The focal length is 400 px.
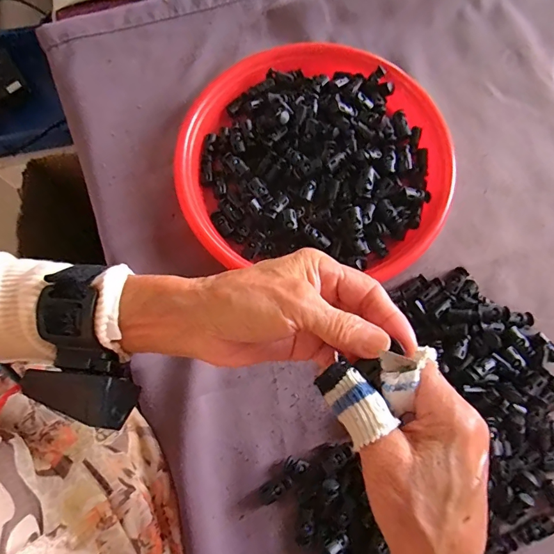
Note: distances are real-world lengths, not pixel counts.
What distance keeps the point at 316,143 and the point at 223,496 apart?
1.055 feet

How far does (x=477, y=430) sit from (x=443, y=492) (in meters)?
0.034

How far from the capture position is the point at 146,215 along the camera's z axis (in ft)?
1.292

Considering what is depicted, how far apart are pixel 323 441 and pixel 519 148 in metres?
0.345

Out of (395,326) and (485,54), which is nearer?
(395,326)

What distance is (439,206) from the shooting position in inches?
14.46

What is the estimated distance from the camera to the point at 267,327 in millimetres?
210

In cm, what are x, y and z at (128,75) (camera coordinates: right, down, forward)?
(-16.1, -21.9, 43.5)

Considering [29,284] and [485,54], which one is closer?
[29,284]

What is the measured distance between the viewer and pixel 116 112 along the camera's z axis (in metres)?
0.423

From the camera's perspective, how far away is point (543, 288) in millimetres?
370

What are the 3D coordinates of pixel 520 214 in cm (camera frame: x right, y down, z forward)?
(23.8, -6.1, 39.1)

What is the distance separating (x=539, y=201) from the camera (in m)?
0.393

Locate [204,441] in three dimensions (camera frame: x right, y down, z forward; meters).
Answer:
(-0.061, 0.138, 0.336)

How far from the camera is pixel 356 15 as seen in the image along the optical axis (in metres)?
0.441

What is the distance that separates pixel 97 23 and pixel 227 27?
0.472 ft

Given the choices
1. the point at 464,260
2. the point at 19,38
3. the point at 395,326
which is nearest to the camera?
the point at 395,326

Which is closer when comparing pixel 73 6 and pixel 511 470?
pixel 511 470

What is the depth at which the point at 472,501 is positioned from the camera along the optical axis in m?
0.183

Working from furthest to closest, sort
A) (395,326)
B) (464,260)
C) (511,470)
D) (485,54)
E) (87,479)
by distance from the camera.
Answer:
(485,54)
(464,260)
(511,470)
(87,479)
(395,326)

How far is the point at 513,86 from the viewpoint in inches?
16.51

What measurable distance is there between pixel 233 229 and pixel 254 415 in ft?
0.549

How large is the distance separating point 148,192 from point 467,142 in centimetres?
32.7
